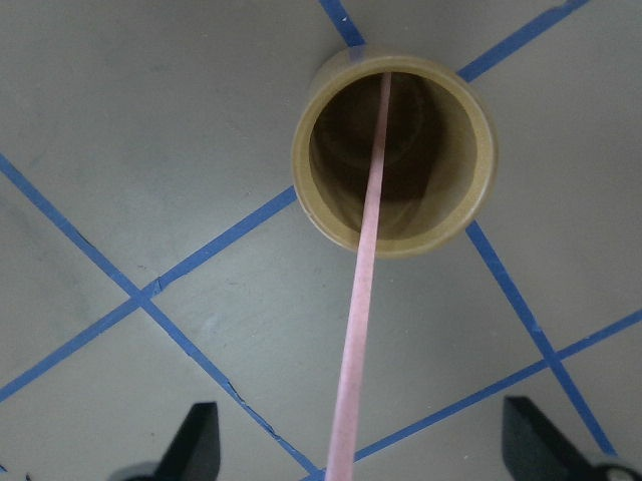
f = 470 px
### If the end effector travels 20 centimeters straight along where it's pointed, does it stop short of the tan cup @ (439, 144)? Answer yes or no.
No

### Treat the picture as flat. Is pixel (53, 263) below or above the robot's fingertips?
Above

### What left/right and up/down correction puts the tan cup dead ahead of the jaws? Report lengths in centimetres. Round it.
right 5; up 10

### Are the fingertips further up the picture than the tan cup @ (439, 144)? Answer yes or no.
No

